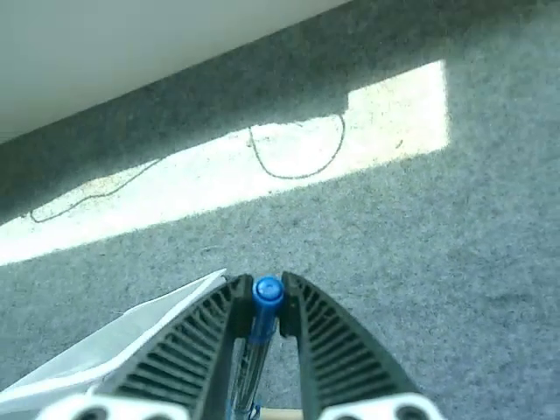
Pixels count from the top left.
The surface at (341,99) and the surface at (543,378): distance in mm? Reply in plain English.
290 millimetres
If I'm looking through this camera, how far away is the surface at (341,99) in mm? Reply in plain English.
It's roughly 399 millimetres from the lens.
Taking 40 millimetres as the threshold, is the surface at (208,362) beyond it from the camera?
Yes.
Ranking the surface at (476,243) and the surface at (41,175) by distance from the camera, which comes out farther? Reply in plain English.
It's the surface at (41,175).
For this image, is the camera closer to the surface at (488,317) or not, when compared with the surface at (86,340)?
Yes.
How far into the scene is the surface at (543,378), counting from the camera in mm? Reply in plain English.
278 millimetres, roughly.
